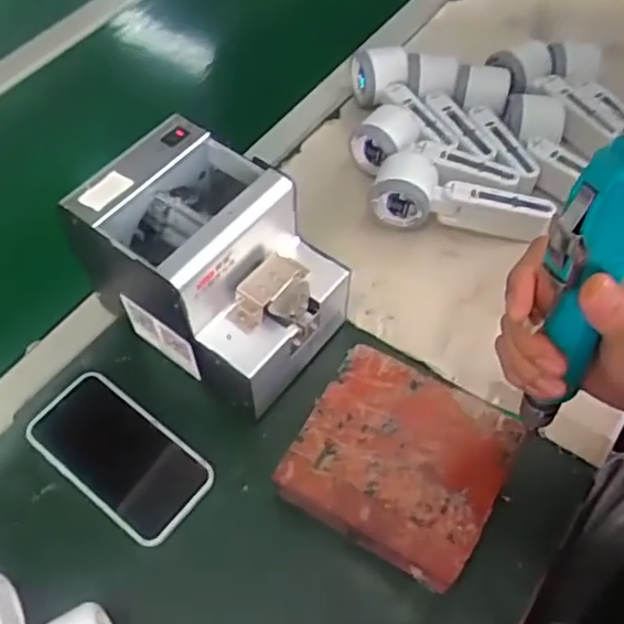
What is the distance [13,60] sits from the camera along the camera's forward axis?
807mm

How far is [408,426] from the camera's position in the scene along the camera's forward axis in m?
0.486

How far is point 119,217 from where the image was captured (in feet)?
1.534

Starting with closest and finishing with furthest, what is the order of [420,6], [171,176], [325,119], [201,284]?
[201,284] < [171,176] < [325,119] < [420,6]

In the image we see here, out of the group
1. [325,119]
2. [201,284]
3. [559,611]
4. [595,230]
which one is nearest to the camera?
[595,230]

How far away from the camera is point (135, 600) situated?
0.458 metres

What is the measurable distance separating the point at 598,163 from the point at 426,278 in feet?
1.005

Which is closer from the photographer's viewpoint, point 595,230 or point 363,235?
point 595,230

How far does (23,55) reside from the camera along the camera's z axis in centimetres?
80.8

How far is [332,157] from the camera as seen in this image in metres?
0.685

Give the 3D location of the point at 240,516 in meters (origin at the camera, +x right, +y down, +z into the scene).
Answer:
(-0.053, 0.153, 0.491)

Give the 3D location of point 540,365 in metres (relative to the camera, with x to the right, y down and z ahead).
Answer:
(0.127, 0.030, 0.364)

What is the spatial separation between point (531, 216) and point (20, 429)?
47.5 centimetres

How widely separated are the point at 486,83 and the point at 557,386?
1.393 feet

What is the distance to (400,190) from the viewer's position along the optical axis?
604 millimetres

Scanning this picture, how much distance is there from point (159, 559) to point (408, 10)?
2.273 ft

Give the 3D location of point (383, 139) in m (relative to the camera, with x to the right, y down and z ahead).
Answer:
(0.069, -0.166, 0.634)

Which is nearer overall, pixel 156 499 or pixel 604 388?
pixel 604 388

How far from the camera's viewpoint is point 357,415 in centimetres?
49.2

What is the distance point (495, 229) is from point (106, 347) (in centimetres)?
37.1

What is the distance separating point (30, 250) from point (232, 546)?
478 millimetres

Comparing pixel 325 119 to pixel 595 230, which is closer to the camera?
pixel 595 230

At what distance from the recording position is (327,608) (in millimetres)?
463
